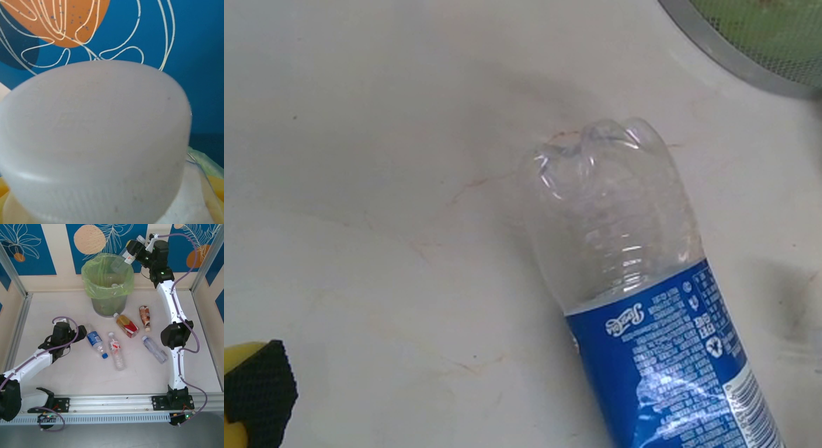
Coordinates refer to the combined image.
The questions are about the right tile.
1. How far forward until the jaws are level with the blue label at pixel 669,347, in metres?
Approximately 0.07 metres.
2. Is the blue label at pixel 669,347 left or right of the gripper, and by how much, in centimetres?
Right: 4 centimetres.
